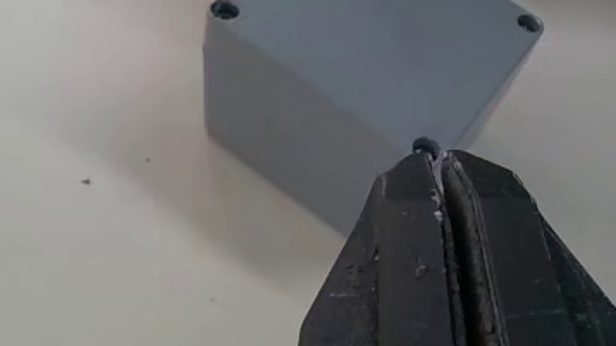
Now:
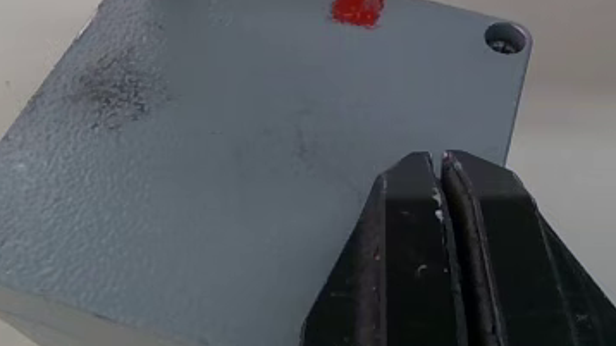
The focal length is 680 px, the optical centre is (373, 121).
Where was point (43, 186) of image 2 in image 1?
[268, 0]
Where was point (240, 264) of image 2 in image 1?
[355, 68]
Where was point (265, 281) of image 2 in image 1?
[365, 80]
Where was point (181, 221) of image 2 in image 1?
[332, 40]
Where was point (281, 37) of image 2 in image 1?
out of view
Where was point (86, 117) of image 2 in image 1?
out of view
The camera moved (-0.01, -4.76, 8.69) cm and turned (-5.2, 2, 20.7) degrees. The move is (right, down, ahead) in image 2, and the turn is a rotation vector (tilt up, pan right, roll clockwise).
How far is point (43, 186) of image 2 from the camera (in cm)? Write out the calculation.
In image 1: (268, 0)
Lens distortion: small
Without the rotation = (268, 0) rotated by (5.2, -2, -20.7) degrees = (194, -14)
Parallax in y = -14 − 186 = -200 px
Pixels from centre = -14 − 121 = -135 px
Depth = (focal length × move down − pixels from centre × move ahead) ÷ parallax = (680 × (-4.76) − (-135) × 8.69) ÷ (-200) = (-3236.8 − (-1173.15)) ÷ (-200) = -2063.65 ÷ (-200) = 10.3 cm
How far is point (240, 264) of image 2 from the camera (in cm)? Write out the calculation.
In image 1: (355, 68)
Lens distortion: small
Without the rotation = (355, 68) rotated by (5.2, -2, -20.7) degrees = (302, 21)
Parallax in y = 21 − 264 = -243 px
Pixels from centre = 21 − 121 = -100 px
Depth = (focal length × move down − pixels from centre × move ahead) ÷ parallax = (680 × (-4.76) − (-100) × 8.69) ÷ (-243) = (-3236.8 − (-869)) ÷ (-243) = -2367.8 ÷ (-243) = 9.7 cm
